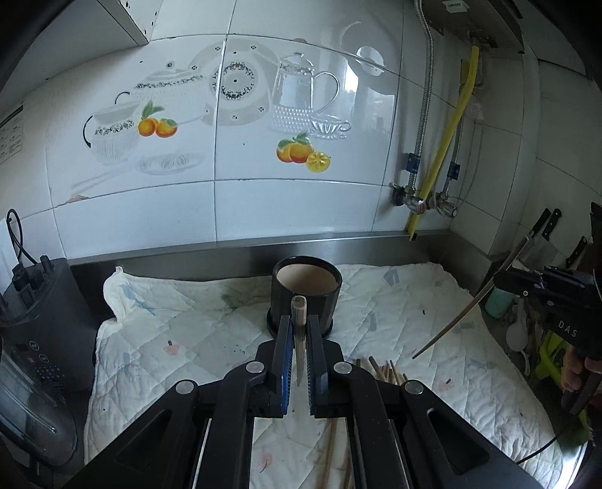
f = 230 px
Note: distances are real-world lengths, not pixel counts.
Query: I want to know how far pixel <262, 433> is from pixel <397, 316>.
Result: about 33.8 cm
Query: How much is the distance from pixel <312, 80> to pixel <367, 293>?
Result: about 43.5 cm
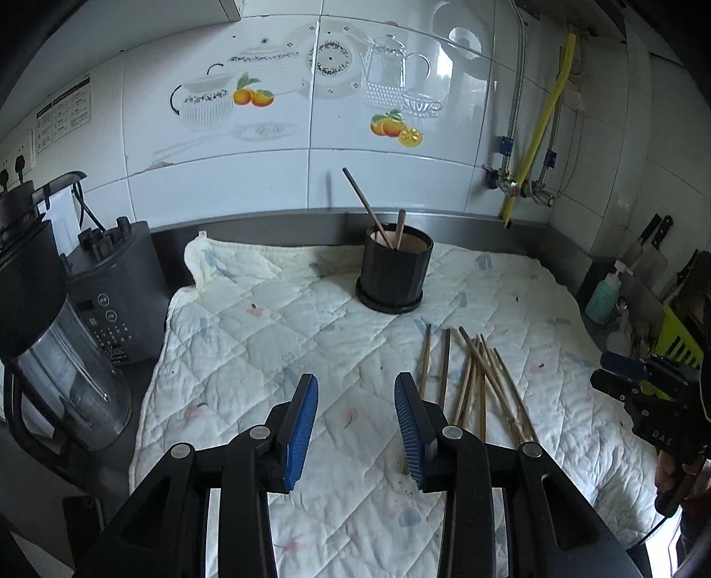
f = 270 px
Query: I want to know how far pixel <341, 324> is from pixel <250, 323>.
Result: about 13.5 cm
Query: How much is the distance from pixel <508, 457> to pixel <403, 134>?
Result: about 49.3 cm
